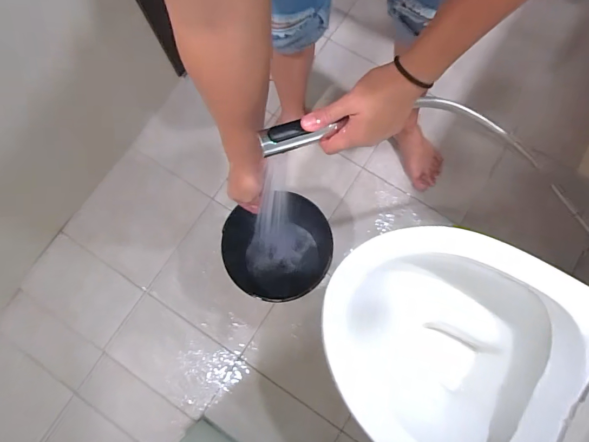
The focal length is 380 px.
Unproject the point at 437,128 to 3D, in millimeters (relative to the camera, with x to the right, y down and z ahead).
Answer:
(394, -254, 1040)

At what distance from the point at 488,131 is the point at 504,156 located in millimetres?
81

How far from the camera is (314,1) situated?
60.5 cm

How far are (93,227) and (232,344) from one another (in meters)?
0.50

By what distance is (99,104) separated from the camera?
3.603 ft

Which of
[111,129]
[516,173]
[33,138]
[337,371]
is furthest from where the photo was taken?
[111,129]

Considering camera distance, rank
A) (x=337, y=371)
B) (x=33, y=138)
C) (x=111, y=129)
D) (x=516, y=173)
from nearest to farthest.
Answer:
(x=337, y=371) → (x=33, y=138) → (x=516, y=173) → (x=111, y=129)

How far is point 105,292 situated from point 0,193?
1.094 ft

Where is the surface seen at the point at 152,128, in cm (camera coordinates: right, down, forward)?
(-41.4, -27.0, 110.7)

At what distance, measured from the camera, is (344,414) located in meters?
0.92

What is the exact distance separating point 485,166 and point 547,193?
0.550 ft

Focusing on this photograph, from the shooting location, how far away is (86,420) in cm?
98.3

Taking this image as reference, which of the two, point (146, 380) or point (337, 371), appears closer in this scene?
point (337, 371)

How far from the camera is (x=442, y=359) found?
2.458 feet

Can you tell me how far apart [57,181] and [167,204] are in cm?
30.4

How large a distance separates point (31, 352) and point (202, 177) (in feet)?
2.01

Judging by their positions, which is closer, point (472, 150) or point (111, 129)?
point (472, 150)

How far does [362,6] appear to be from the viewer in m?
1.15

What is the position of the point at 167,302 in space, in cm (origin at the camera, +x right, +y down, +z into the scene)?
(-33.0, 21.2, 98.4)

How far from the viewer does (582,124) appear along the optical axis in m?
1.09

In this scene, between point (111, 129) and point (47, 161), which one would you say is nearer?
point (47, 161)

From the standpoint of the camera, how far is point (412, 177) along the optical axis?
100.4 centimetres

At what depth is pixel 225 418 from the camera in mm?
917
